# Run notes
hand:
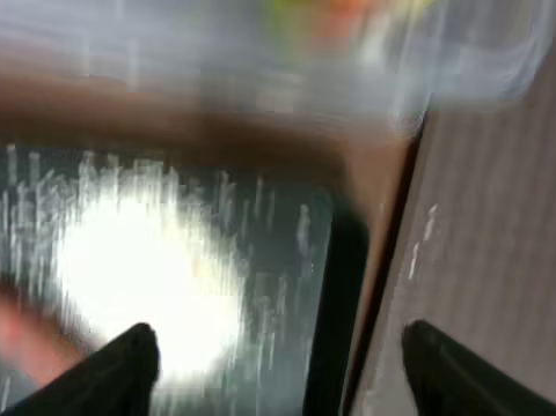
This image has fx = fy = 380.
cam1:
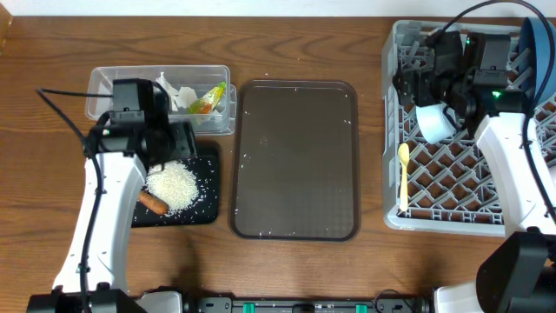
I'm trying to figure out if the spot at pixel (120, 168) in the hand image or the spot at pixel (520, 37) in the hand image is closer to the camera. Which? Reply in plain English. Looking at the spot at pixel (120, 168) in the hand image and the spot at pixel (520, 37) in the hand image, what sits nearer the lens is the spot at pixel (520, 37) in the hand image.
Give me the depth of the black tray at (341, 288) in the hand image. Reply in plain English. Along the camera's viewing axis, the black tray at (341, 288) in the hand image is 24.8cm out.
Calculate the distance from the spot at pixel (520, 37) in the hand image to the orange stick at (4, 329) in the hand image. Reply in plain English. As the crow flies, the spot at pixel (520, 37) in the hand image to the orange stick at (4, 329) in the hand image is 28.9cm.
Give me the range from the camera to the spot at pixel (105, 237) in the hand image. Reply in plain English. The camera is separated from the spot at pixel (105, 237) in the hand image by 22.2cm.
